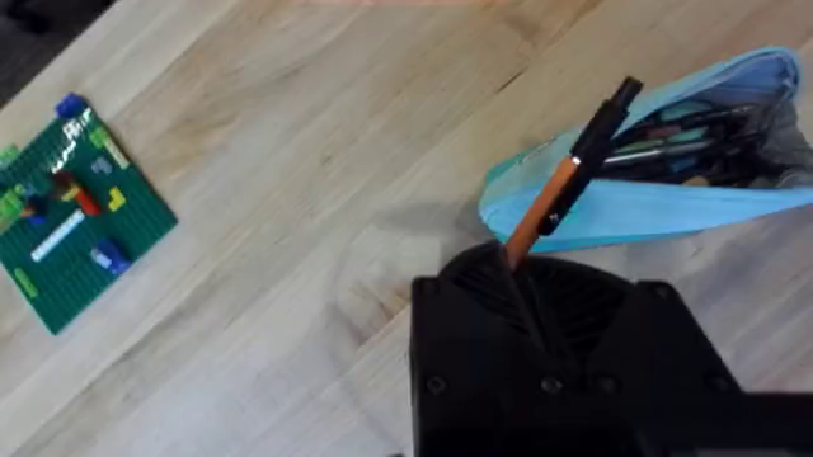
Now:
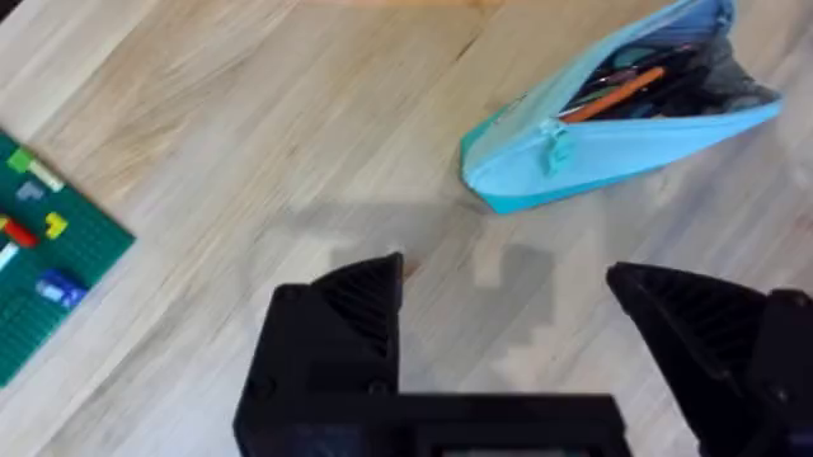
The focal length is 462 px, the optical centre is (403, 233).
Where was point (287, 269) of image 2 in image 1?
[302, 274]
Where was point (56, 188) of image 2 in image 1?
[123, 166]
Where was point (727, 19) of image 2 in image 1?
[792, 83]
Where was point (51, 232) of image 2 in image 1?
[112, 205]
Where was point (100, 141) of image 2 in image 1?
[163, 130]
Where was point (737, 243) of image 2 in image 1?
[776, 325]
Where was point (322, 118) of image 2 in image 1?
[357, 134]
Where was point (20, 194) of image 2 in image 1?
[94, 168]
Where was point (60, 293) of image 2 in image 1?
[108, 261]
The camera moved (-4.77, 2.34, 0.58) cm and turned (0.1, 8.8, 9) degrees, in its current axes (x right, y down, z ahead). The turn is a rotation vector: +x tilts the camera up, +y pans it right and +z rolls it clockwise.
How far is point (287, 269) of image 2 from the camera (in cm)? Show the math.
Match in image 1: (302, 274)
Lens distortion: small
With the camera's turn undone = (302, 274) rotated by (-0.1, -8.8, -9) degrees = (233, 298)
Disparity in x = 233 − 287 = -54 px
Pixels from centre = 233 − 403 = -170 px
Depth = (focal length × move right − pixels from centre × move ahead) ÷ disparity = (462 × (-4.77) − (-170) × 0.58) ÷ (-54) = (-2203.74 − (-98.6)) ÷ (-54) = -2105.14 ÷ (-54) = 39.0 cm
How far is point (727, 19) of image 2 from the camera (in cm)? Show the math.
Match in image 1: (792, 83)
Lens distortion: small
With the camera's turn undone = (792, 83) rotated by (-0.1, -8.8, -9) degrees = (660, 51)
Disparity in x = 660 − 727 = -67 px
Pixels from centre = 660 − 403 = 257 px
Depth = (focal length × move right − pixels from centre × move ahead) ÷ disparity = (462 × (-4.77) − 257 × 0.58) ÷ (-67) = (-2203.74 − 149.06) ÷ (-67) = -2352.8 ÷ (-67) = 35.1 cm
